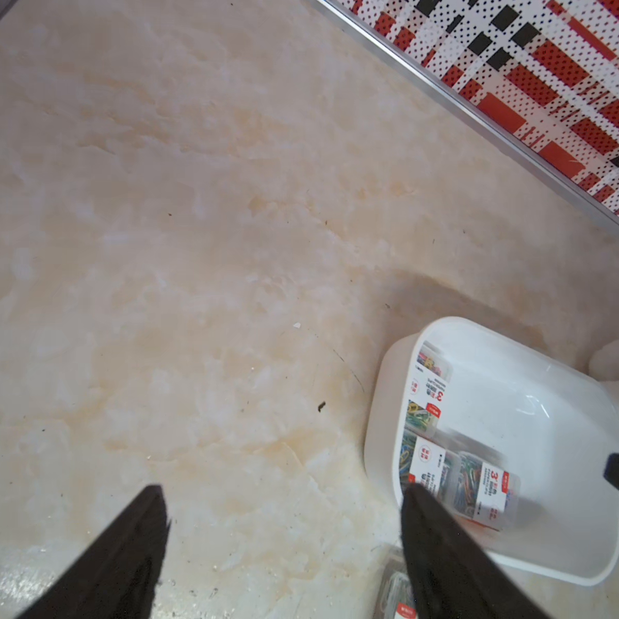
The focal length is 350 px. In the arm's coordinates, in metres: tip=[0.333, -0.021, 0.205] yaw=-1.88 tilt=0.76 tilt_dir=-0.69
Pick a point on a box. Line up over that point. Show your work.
Box: at (531, 418)
Where the gripper would land: (201, 430)
Error right in the picture: about 0.352 m
Error up in the picture: about -0.001 m
Picture right, in the arm's axes = (cos(yaw), sin(yaw)) = (cos(-1.88), sin(-1.88)) = (-0.304, -0.953)
Picture up, in the arm's axes = (-sin(yaw), cos(yaw)) = (0.953, -0.304)
Move = error right * picture right + error up * picture up = 0.352 * (-0.304, -0.953) + (-0.001) * (0.953, -0.304) = (-0.108, -0.335) m
Target = tip + move = (0.333, -0.021) + (-0.108, -0.335) = (0.225, -0.356) m
Length of the move = sqrt((-0.108)^2 + (-0.335)^2) = 0.352 m
Lined up before moving (within 0.02 m)? 0.352 >= 0.02, so no
